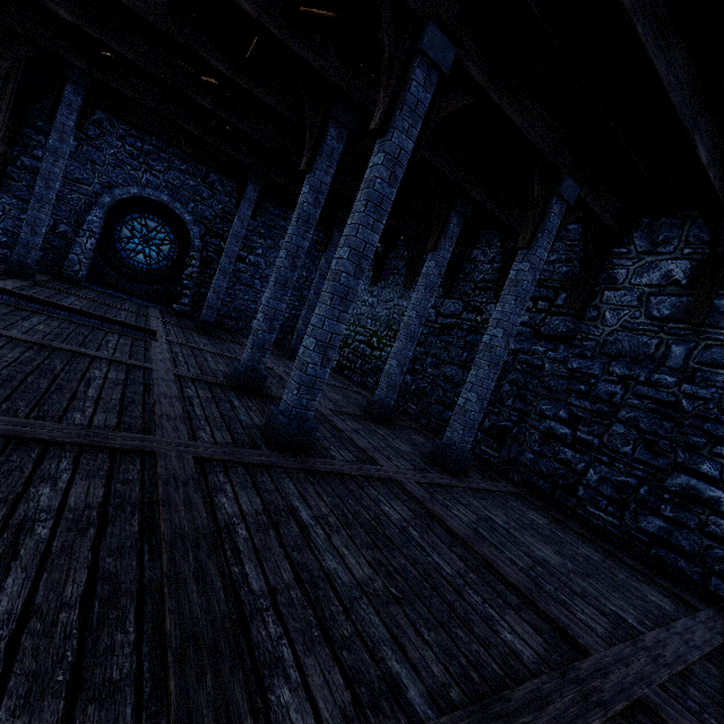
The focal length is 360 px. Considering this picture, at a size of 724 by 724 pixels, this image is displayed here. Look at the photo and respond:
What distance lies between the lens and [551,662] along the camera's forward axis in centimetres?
259

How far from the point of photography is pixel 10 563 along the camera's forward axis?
183 cm

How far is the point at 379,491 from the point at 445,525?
33.3 inches

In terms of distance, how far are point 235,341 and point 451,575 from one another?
10.9 m

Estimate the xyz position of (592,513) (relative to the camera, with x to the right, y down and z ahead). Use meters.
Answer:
(3.93, 2.58, 6.18)

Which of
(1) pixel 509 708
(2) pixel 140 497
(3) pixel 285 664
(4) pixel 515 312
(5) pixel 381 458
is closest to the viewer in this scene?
(3) pixel 285 664

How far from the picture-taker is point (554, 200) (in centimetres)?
618

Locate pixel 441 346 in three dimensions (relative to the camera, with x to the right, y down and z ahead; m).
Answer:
(2.37, -0.45, 10.76)

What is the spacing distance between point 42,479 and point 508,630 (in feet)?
11.7

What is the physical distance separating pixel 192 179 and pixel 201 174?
37cm

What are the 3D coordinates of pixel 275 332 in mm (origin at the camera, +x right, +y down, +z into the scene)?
(-1628, -564, 6809)

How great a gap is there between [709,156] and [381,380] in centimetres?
651

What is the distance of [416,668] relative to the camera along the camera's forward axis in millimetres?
2125

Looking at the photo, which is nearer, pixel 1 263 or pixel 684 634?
pixel 684 634

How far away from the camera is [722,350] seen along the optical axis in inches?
229

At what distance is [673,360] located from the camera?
628cm

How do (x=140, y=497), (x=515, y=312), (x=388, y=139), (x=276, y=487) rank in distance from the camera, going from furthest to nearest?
(x=515, y=312) → (x=388, y=139) → (x=276, y=487) → (x=140, y=497)

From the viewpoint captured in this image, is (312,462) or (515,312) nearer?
(312,462)

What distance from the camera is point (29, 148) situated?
1085 cm

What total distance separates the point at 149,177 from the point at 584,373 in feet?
47.3

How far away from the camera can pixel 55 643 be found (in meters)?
1.56

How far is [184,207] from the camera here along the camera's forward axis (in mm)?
13156

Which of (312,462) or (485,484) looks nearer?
(312,462)
